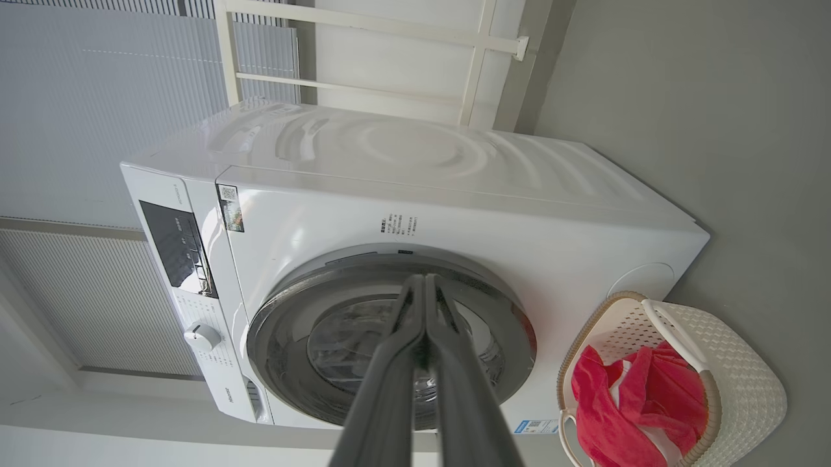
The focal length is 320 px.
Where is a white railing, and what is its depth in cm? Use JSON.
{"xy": [477, 39], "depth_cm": 115.9}
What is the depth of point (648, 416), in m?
0.414
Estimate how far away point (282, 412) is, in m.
0.668
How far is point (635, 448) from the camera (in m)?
0.428
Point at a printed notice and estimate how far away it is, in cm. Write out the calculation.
Pixel: (399, 224)
Endpoints: (380, 223), (416, 226)
Span in pixels = √((416 − 380)² + (226 − 223)²) = 36 px
Actual span ≈ 5.0 cm
Distance = focal length × actual span / span in pixels = 320 × 5.0 / 36 = 44.4 cm
